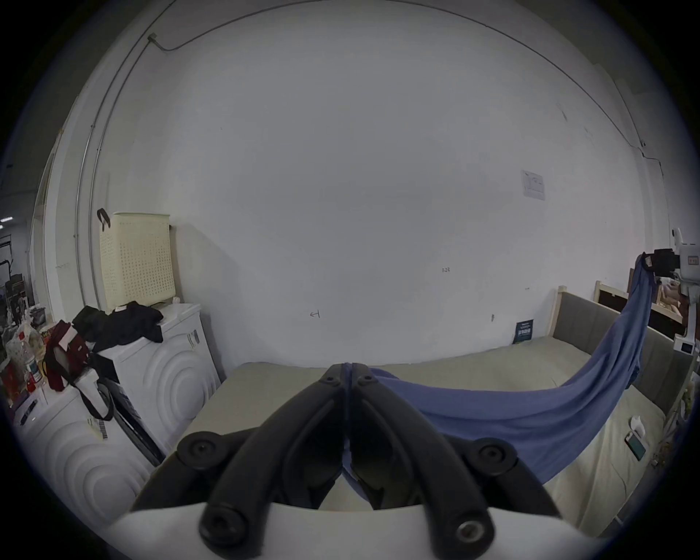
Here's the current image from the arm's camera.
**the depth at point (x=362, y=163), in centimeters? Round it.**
Approx. 84 cm.

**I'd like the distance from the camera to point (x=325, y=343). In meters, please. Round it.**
Approx. 0.99 m.

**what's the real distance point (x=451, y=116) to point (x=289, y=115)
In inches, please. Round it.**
Approx. 33 in.

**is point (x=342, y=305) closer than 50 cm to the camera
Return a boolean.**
False

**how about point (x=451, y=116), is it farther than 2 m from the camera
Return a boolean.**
False

